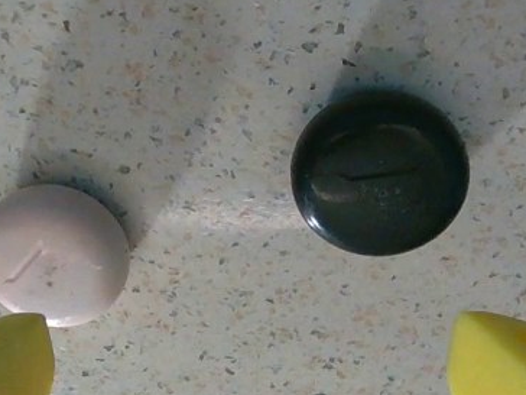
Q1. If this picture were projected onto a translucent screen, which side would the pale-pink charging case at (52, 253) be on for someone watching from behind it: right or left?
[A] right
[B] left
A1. A

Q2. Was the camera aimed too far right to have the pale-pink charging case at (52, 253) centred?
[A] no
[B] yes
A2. B

